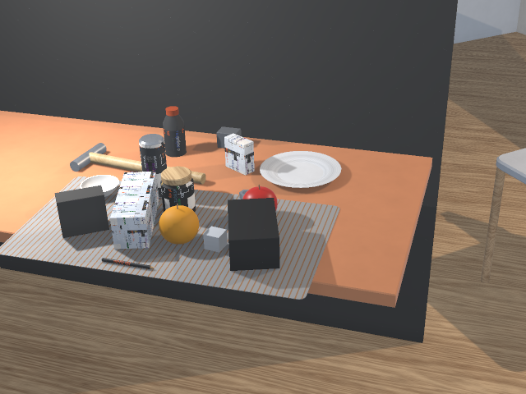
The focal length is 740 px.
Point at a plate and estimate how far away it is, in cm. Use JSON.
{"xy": [300, 169], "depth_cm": 169.8}
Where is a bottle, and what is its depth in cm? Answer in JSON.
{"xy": [174, 133], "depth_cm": 175.1}
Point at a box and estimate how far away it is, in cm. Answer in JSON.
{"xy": [82, 211], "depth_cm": 145.4}
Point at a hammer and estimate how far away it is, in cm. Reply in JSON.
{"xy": [117, 162], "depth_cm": 172.0}
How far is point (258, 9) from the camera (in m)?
1.890
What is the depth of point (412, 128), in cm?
191.6
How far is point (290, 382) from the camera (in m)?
2.101
